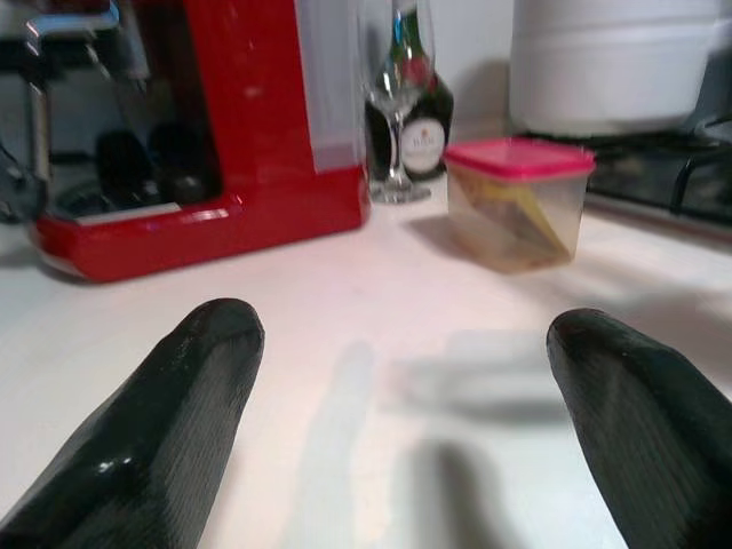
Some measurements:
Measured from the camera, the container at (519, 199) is 26 centimeters away.
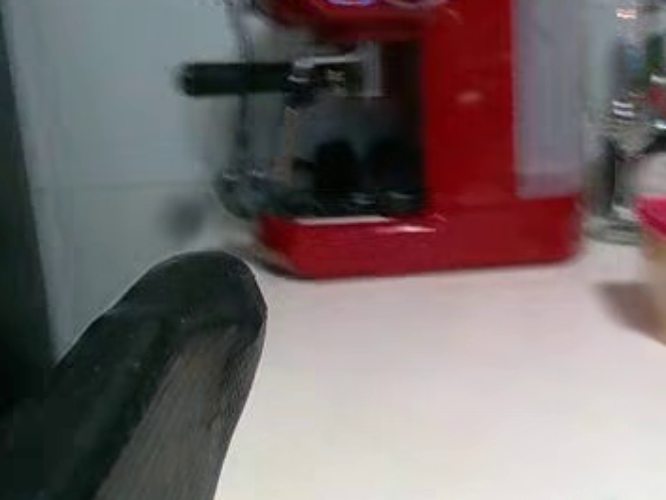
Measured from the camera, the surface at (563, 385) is 34 centimeters away.
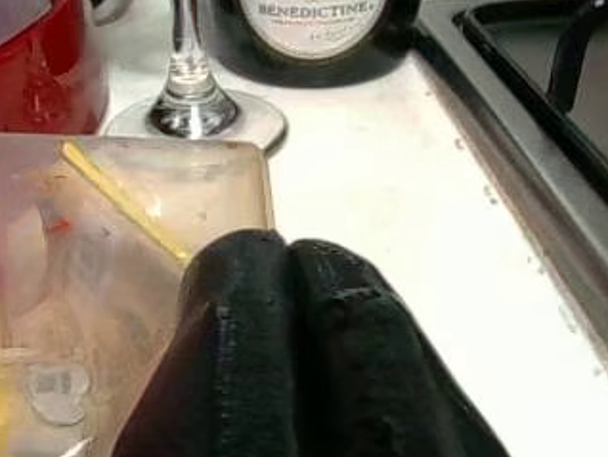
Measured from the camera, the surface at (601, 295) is 20 centimeters away.
